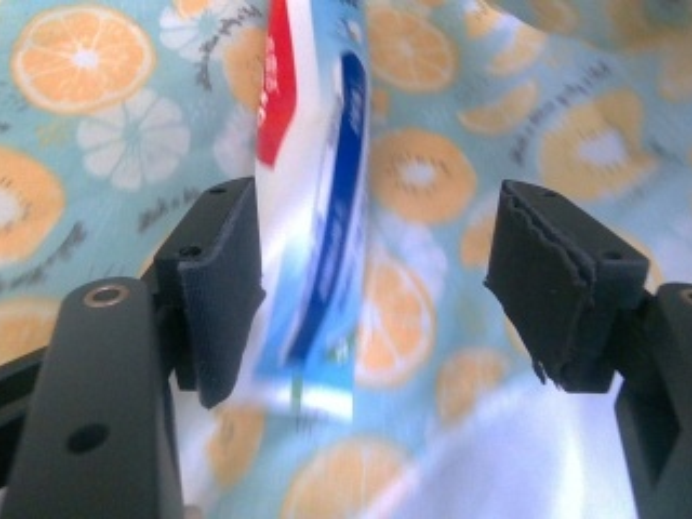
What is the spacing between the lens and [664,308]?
0.236ft

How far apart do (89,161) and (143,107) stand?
0.031m

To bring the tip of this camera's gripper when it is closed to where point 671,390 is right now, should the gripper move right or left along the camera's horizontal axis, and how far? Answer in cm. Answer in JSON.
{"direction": "right", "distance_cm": 4.0}

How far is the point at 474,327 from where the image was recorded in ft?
0.584

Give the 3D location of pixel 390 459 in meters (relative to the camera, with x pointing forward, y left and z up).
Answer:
(0.156, -0.015, -0.067)

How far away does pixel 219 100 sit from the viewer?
189mm

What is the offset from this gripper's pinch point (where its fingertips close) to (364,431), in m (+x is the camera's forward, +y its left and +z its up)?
(0.049, -0.001, -0.062)

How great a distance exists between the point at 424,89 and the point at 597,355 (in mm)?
156

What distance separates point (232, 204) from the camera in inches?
3.90

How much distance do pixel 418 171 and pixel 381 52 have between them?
0.201 ft

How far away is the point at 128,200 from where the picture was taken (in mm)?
162

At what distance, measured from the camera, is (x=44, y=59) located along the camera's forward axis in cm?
18.1

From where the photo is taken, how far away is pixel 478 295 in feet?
0.604

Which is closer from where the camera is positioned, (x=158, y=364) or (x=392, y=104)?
(x=158, y=364)

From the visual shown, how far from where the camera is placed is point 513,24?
0.775ft

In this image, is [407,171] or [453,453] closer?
[453,453]

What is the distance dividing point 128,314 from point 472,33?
218 millimetres

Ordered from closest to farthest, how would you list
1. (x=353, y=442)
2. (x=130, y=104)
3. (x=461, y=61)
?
(x=353, y=442), (x=130, y=104), (x=461, y=61)

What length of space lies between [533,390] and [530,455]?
0.076ft

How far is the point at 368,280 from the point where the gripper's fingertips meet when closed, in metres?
0.066

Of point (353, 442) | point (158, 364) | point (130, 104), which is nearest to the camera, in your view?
point (158, 364)

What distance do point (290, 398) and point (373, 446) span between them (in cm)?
3.2

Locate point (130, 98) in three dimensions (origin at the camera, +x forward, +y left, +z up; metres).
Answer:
(0.181, 0.083, 0.062)

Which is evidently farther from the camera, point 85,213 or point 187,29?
point 187,29

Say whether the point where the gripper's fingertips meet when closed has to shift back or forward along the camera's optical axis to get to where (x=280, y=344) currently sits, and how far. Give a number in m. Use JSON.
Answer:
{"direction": "forward", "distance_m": 0.043}

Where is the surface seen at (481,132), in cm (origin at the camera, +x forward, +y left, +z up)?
(20.8, -6.0, 5.6)

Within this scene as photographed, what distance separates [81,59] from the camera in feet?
0.603
